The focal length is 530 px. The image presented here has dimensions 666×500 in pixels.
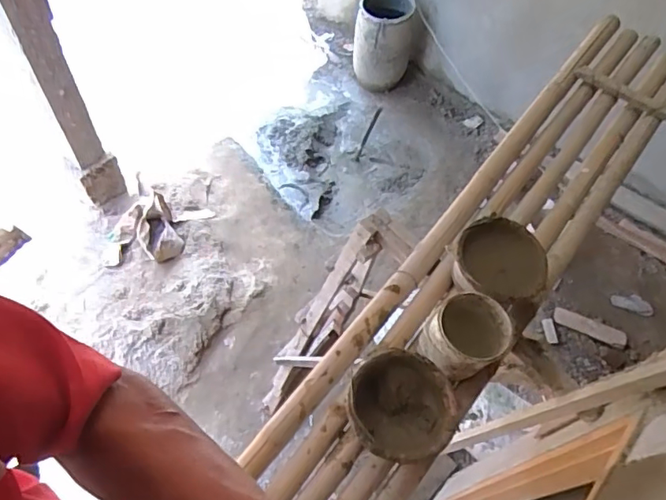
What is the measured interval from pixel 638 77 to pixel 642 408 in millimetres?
1635

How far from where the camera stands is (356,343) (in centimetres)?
148.0

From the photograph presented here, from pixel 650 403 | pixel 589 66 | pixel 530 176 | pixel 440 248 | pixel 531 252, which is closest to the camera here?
pixel 650 403

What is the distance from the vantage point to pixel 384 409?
1.339m

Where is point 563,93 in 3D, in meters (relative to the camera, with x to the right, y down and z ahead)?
(0.911, -0.622, 2.198)

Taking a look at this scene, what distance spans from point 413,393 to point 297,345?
123.0 centimetres

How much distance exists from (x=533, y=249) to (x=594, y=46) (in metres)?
1.326

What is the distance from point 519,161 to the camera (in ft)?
6.585

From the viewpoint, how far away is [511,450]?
2.097 meters

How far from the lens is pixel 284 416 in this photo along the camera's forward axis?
4.615 feet

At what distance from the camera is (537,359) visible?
5.329 ft

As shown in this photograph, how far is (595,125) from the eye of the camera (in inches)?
83.62

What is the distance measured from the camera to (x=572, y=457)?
1624 mm

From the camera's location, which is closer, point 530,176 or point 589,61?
point 530,176

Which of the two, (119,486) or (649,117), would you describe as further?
(649,117)

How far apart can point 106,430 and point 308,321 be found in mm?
2073

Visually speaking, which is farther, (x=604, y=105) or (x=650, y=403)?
(x=604, y=105)

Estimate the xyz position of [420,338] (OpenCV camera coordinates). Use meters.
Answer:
(0.248, 0.255, 1.548)

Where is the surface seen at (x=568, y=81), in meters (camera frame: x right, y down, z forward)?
(0.927, -0.665, 2.187)

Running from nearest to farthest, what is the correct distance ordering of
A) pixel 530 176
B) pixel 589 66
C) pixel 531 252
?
pixel 531 252 → pixel 530 176 → pixel 589 66

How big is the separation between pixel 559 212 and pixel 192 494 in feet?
6.121

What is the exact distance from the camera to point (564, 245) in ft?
5.713

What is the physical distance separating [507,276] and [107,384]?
1.329 m
